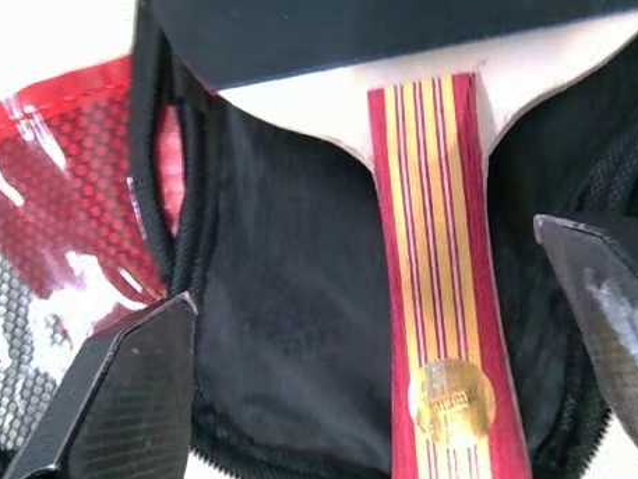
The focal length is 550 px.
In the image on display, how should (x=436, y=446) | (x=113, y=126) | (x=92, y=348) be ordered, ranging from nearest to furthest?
(x=92, y=348), (x=436, y=446), (x=113, y=126)

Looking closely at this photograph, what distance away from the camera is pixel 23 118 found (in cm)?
18.4

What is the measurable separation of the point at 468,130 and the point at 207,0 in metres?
0.079

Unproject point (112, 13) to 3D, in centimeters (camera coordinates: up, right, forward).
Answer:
(7.4, -6.7, 17.8)

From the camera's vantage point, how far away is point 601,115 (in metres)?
0.130

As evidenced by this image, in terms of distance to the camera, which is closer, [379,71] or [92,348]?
[92,348]

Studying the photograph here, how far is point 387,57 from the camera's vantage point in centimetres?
13.6

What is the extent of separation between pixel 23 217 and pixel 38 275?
2.1cm

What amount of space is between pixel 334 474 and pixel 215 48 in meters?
0.119

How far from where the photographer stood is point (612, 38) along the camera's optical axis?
122mm

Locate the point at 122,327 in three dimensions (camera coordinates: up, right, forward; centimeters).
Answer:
(-1.3, -2.9, 8.2)

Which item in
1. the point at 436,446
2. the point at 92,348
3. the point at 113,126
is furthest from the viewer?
the point at 113,126

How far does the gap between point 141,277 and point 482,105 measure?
11.4cm

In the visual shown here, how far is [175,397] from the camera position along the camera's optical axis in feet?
0.295

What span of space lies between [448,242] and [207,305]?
0.073 metres

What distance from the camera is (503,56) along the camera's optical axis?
128 mm

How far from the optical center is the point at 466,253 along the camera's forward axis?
0.125 meters

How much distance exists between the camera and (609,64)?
0.129 m

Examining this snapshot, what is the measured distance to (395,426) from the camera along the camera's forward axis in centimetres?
12.8

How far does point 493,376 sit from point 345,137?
0.066 metres

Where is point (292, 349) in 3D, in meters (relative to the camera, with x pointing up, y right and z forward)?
(-0.031, -0.008, 0.155)

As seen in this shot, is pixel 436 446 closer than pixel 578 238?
No
